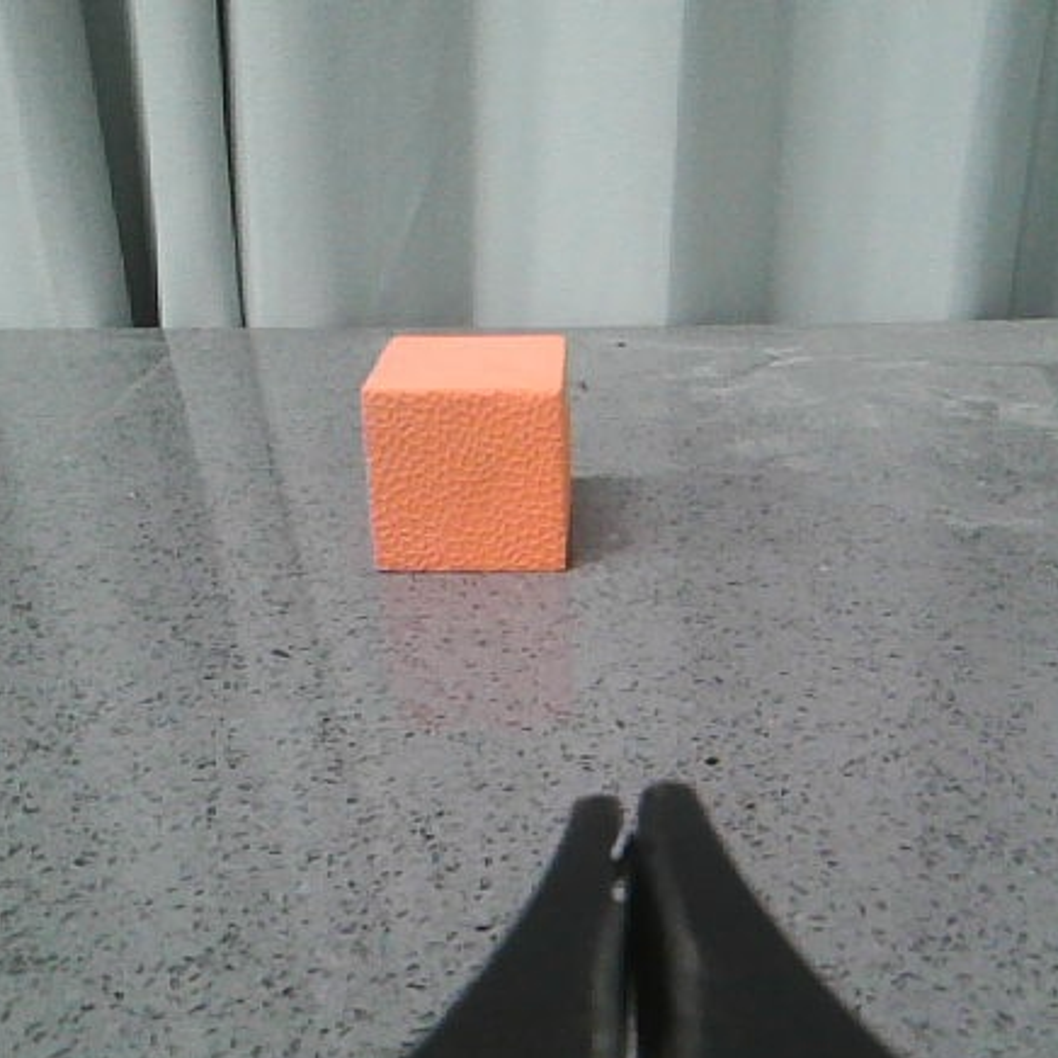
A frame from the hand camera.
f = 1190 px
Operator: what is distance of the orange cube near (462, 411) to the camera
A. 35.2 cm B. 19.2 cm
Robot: A
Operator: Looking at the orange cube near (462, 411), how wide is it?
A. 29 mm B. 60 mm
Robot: B
